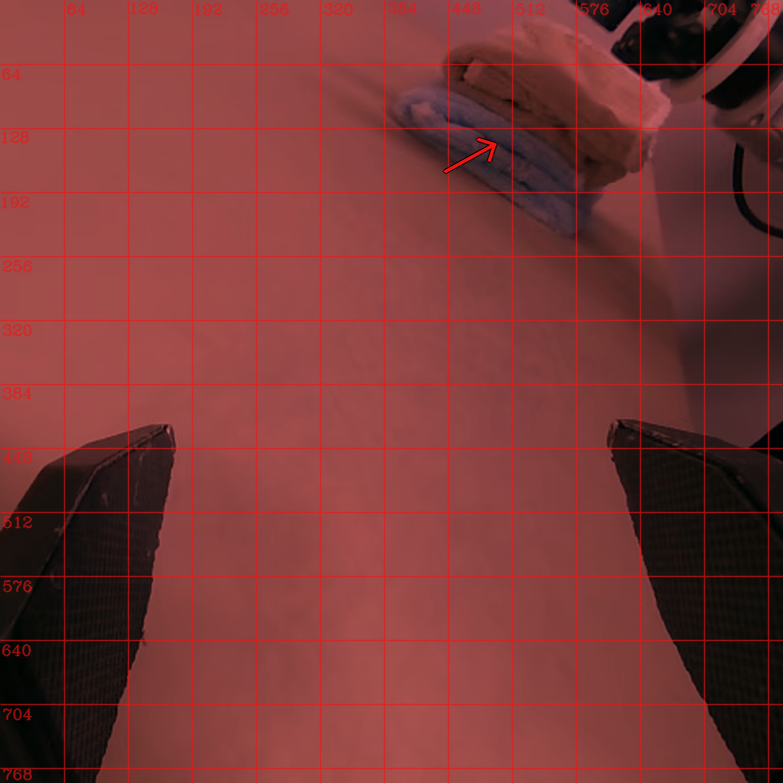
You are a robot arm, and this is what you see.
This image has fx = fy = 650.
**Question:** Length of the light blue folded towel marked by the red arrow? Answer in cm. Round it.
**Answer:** 15 centimeters

